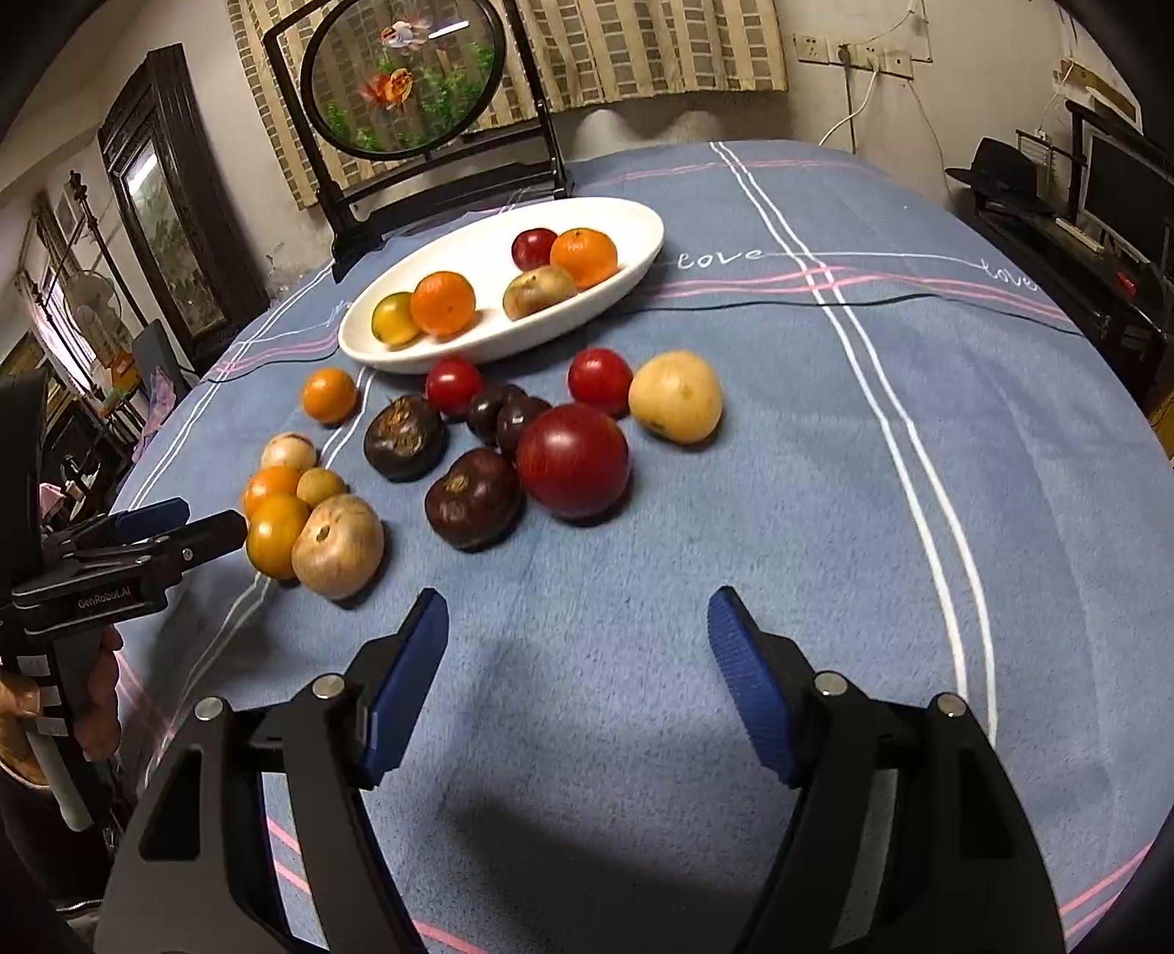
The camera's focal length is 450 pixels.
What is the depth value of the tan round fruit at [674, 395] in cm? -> 17 centimetres.
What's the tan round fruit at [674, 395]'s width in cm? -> I'd put it at 4 centimetres.
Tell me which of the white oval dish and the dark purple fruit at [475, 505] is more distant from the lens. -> the white oval dish
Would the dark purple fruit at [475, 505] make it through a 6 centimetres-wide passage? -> Yes.
